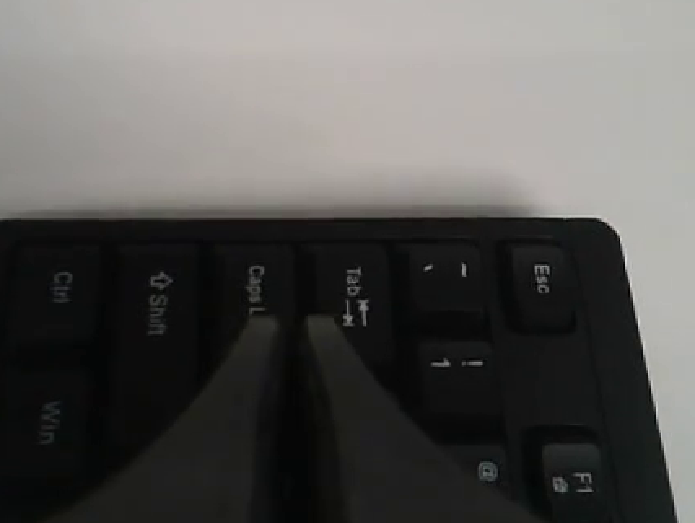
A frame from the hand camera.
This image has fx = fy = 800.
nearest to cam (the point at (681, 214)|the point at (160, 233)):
point at (160, 233)
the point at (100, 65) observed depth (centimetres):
19
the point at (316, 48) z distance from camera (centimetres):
20
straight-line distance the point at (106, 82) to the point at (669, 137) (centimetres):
14
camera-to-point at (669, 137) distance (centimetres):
21
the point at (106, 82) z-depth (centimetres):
19
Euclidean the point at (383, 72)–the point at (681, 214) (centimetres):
8
